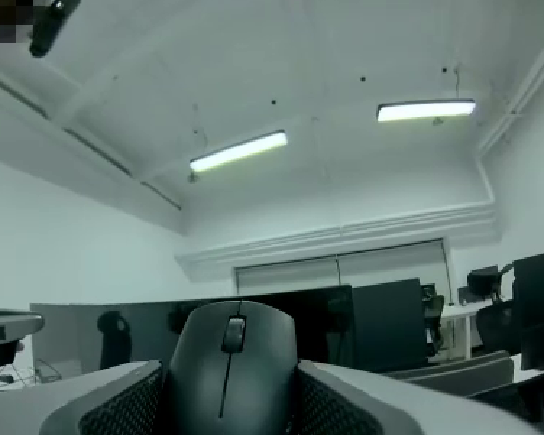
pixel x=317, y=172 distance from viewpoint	365 cm
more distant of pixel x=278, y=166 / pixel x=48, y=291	Pixel x=278, y=166
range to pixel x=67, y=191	186 cm
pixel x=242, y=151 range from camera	242 cm
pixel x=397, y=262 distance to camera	337 cm
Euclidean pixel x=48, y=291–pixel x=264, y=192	334 cm
